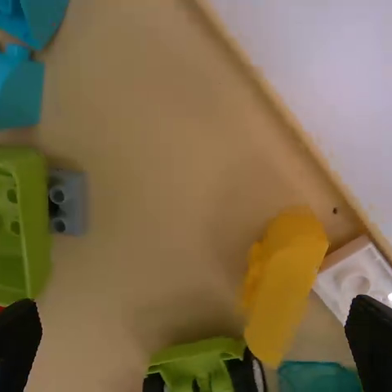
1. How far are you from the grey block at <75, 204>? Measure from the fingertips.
about 9.6 cm
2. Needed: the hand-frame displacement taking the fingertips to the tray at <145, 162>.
2.4 cm to the left, 2.0 cm up, 7.7 cm forward
